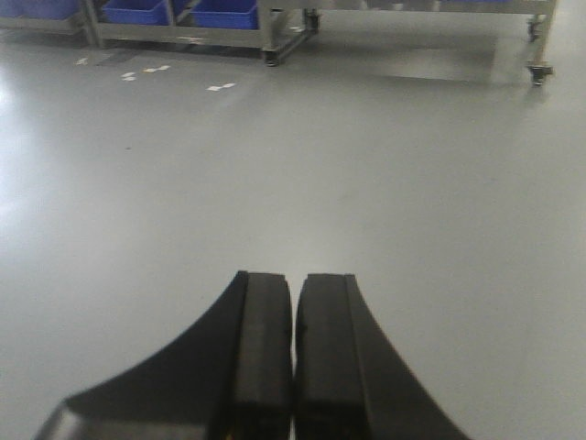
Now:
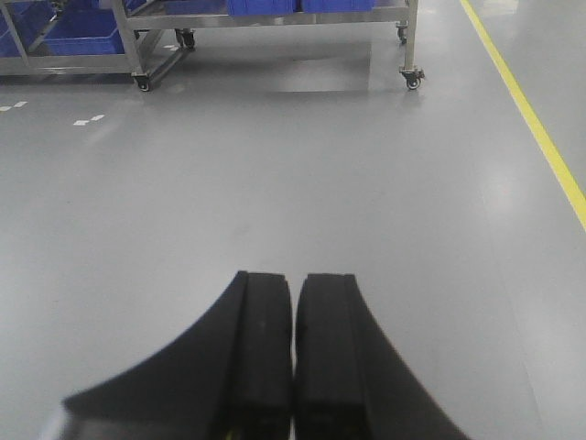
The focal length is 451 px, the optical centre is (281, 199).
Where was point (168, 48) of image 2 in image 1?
[293, 29]
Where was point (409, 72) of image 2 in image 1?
[537, 68]
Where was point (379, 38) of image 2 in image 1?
[507, 32]
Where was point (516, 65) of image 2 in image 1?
out of view
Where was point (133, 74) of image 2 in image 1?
[263, 49]
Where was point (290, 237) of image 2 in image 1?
[388, 207]
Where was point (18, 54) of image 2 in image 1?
[167, 23]
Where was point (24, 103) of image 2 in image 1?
[167, 67]
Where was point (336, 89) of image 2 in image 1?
[456, 78]
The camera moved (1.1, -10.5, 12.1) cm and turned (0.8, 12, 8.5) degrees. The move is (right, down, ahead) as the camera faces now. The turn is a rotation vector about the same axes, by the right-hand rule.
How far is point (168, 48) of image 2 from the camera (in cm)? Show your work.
Match in image 1: (293, 29)
Lens distortion: small
With the camera's turn undone = (293, 29) rotated by (-0.8, -12, -8.5) degrees = (173, 40)
Parallax in y = 40 - 48 = -8 px, too small to triangulate
Depth by eye ~ 302.8 cm
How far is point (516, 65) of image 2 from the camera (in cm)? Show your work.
Match in image 1: out of view, so can't triangulate
Depth by eye ~ 234.3 cm
